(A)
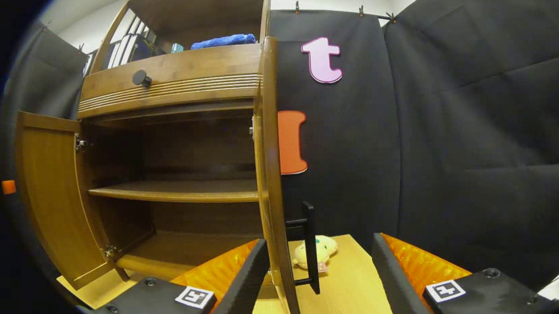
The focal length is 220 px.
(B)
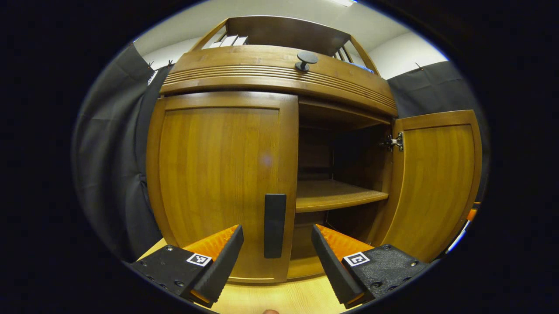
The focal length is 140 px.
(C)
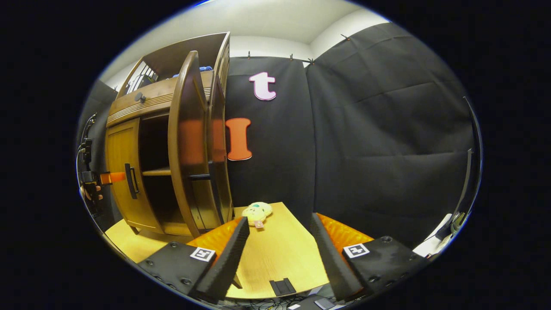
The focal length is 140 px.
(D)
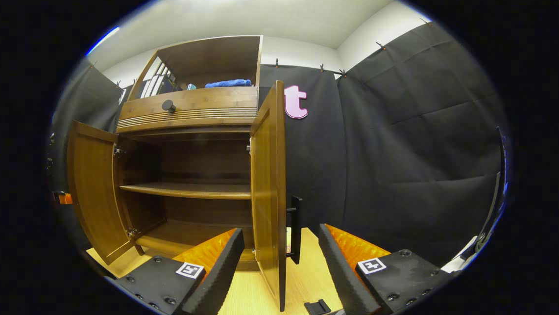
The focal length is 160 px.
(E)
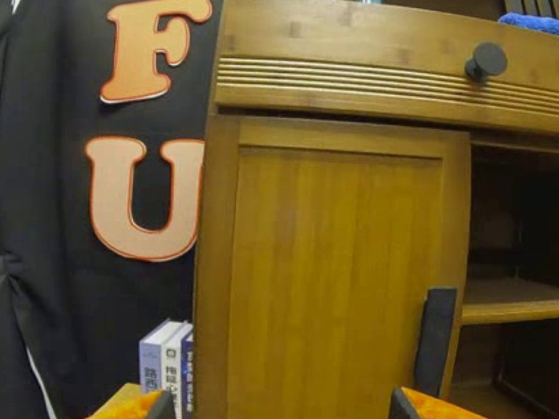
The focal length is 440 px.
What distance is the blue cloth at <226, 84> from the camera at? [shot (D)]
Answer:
48.3 cm
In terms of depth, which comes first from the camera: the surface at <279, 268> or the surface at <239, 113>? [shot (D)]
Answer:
the surface at <279, 268>
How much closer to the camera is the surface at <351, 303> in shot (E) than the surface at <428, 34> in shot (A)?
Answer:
24.6 cm
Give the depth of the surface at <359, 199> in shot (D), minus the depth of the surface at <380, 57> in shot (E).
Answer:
45.7 cm
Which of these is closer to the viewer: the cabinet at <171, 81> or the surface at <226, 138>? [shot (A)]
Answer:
the cabinet at <171, 81>
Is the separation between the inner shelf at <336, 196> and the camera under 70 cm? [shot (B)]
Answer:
yes
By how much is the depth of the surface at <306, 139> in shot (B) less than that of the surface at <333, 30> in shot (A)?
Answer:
42.2 cm
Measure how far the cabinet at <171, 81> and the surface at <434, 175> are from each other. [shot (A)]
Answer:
99.4 cm
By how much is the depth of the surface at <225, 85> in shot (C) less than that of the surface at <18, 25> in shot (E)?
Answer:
19.9 cm
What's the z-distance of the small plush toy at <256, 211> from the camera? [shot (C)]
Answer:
69.0 cm
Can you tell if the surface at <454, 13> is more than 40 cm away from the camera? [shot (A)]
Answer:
yes
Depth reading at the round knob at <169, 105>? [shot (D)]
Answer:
36.5 cm
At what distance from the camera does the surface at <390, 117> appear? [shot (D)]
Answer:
71.6 cm
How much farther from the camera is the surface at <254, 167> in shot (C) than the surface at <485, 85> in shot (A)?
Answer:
47.5 cm
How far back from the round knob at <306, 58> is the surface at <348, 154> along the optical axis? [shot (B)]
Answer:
29.5 cm
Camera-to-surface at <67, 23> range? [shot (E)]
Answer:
97.7 cm
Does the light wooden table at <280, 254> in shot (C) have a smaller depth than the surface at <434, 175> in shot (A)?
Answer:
yes
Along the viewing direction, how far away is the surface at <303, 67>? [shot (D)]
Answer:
114.0 cm
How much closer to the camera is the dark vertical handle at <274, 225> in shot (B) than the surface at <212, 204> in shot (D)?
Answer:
58.1 cm
